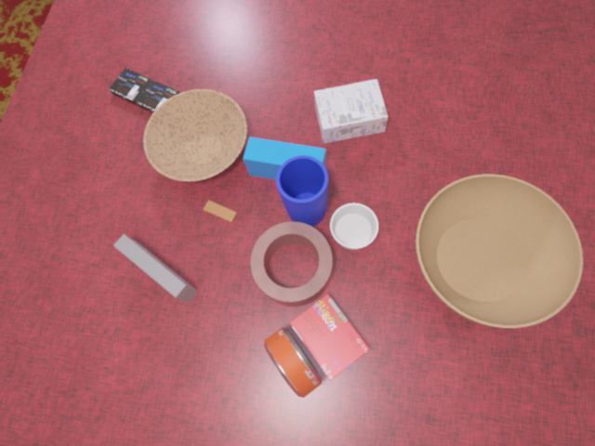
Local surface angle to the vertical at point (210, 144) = 90 deg
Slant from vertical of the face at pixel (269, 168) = 0 deg
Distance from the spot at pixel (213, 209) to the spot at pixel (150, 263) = 128 mm
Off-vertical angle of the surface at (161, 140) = 49 deg
